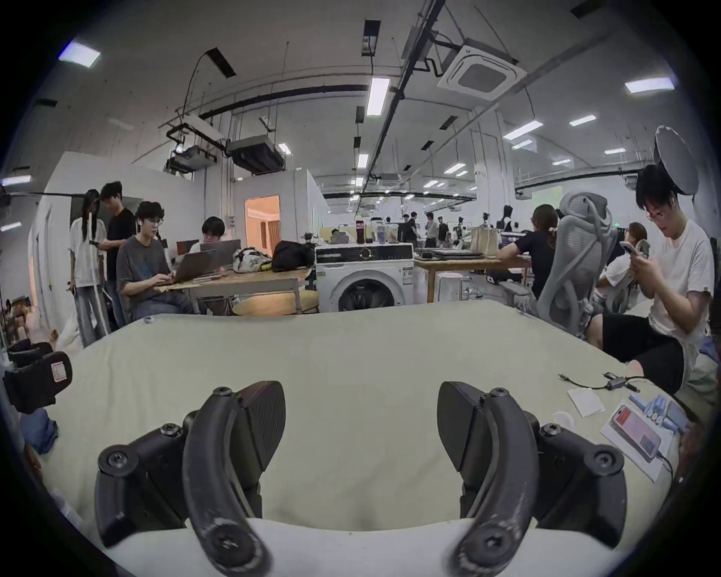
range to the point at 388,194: 7.54 m.
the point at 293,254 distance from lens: 1.12 m.
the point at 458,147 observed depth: 5.77 m.
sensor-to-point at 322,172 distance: 7.25 m.
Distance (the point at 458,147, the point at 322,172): 5.06 m.
